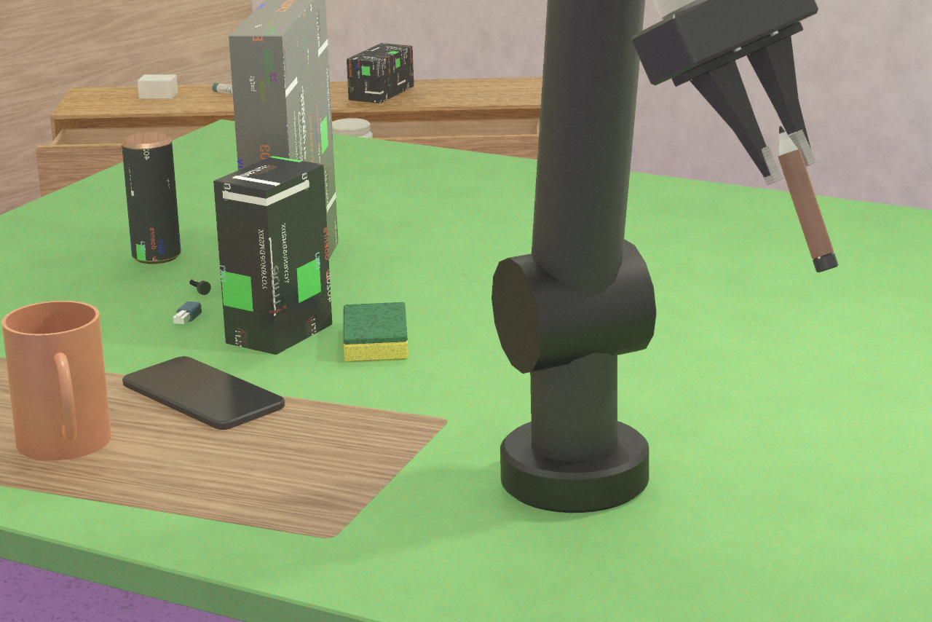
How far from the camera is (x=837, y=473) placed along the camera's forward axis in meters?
1.693

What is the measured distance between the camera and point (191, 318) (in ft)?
6.747

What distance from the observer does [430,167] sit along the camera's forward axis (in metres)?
2.528

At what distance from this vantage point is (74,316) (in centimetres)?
179.4

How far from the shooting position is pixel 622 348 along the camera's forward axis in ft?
5.337

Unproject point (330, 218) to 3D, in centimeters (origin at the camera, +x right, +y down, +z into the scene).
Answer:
(-14.6, -10.0, 222.3)

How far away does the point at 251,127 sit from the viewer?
2.010m

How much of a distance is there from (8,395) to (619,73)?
27.76 inches

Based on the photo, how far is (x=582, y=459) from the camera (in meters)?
1.646

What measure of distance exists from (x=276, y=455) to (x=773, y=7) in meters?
0.666

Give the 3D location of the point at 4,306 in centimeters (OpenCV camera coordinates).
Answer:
(-47.1, -0.4, 211.4)

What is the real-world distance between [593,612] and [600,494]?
0.161 metres

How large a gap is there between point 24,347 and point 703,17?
2.390 feet

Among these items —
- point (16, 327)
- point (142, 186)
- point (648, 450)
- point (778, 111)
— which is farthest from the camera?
point (142, 186)

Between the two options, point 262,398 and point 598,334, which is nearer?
point 598,334

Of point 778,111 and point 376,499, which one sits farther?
point 376,499

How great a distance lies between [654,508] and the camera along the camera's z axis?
5.389ft
